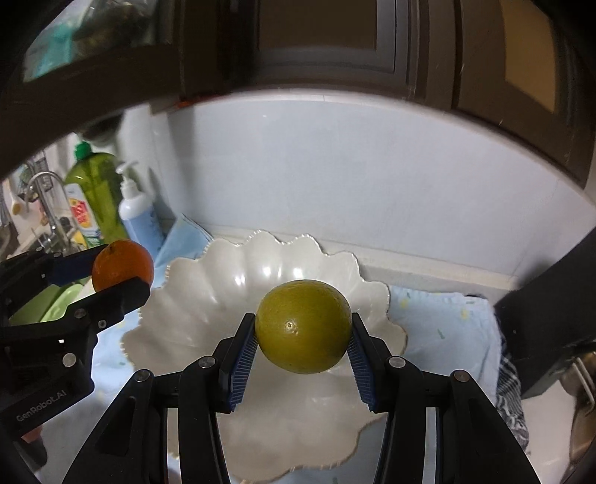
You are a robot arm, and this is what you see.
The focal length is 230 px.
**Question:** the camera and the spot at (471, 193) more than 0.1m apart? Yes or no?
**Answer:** yes

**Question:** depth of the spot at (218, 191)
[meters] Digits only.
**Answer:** 0.300

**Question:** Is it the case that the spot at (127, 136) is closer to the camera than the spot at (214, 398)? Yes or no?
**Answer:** no

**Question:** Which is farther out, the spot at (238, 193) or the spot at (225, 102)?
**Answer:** spot at (238, 193)

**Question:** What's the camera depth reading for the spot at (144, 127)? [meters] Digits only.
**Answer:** 0.247

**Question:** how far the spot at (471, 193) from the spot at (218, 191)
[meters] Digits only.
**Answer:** 0.332

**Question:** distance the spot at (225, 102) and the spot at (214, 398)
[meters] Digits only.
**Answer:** 0.282

